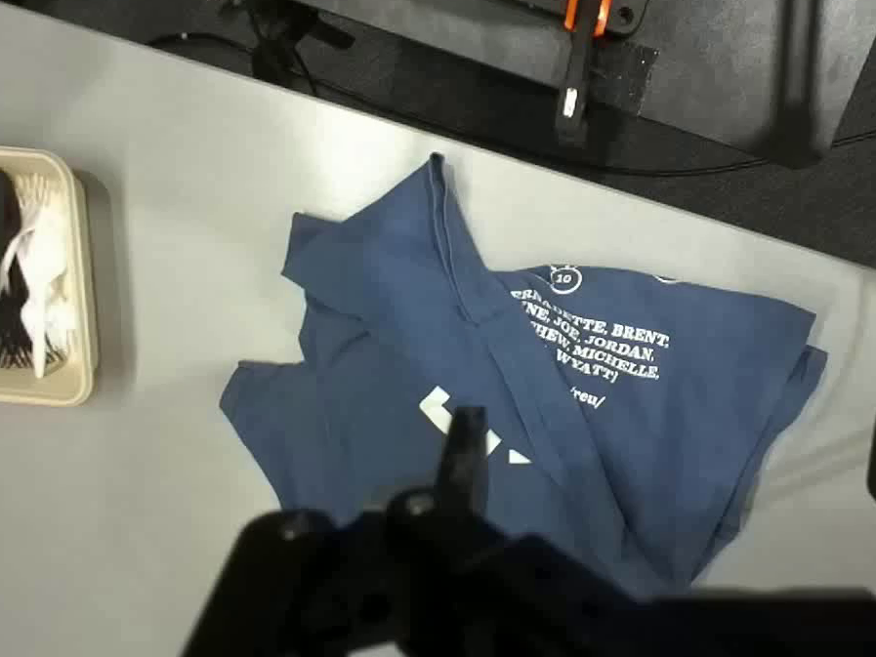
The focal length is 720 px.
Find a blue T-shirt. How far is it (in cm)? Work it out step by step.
Pixel: (641, 374)
Edges: (306, 308), (745, 493)
Size in the image = sqrt((745 - 306)^2 + (493 - 308)^2) = 476 px
Actual size ≈ 41.5 cm
Depth = focal length * actual size / size in the image = 720 * 41.5 / 476 = 62.8 cm
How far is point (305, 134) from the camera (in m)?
0.599
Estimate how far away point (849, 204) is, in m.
1.272
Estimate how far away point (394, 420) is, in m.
0.633
